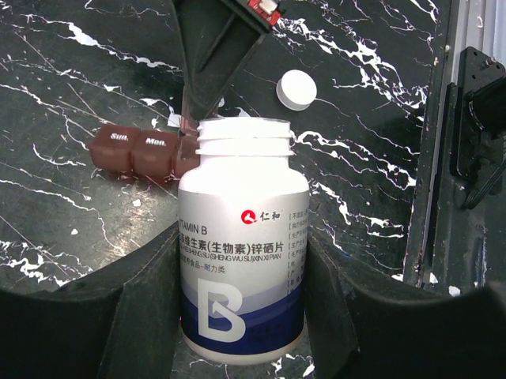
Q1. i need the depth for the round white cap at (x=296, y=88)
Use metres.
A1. Approximately 0.304 metres.

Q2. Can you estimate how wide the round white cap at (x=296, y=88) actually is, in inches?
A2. Approximately 1.6 inches.

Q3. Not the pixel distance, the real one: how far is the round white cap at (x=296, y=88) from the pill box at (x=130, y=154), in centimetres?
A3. Approximately 17.2 centimetres.

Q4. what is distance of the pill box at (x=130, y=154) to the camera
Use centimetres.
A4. Approximately 22.6 centimetres.

